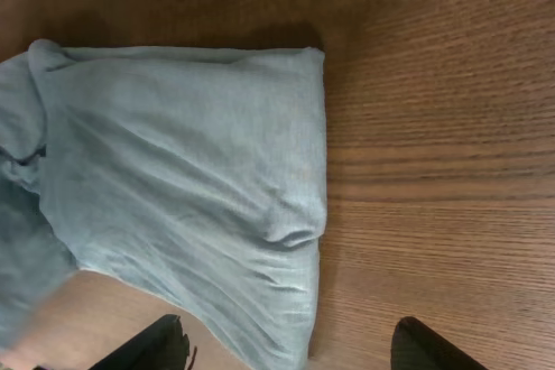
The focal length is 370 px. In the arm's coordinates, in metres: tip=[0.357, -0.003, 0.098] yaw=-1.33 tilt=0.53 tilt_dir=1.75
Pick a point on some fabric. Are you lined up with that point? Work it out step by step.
Fabric: pixel (130, 158)
Where the gripper would land: (399, 197)
Offset right in the picture ≈ -0.182 m
Offset up in the picture ≈ -0.003 m
Picture right, in the arm's axes = (cos(yaw), sin(yaw)) = (cos(-1.33), sin(-1.33)) = (0.238, -0.971)
Picture up, in the arm's axes = (-sin(yaw), cos(yaw)) = (0.971, 0.238)
Move = offset right × picture right + offset up × picture up = -0.182 × (0.238, -0.971) + (-0.003) × (0.971, 0.238) = (-0.046, 0.176) m
Goal = tip + move = (0.357, -0.003) + (-0.046, 0.176) = (0.311, 0.173) m
Length of the move = √((-0.046)² + 0.176²) = 0.182 m
Lined up (within 0.02 m)? 0.182 ≥ 0.02, so no
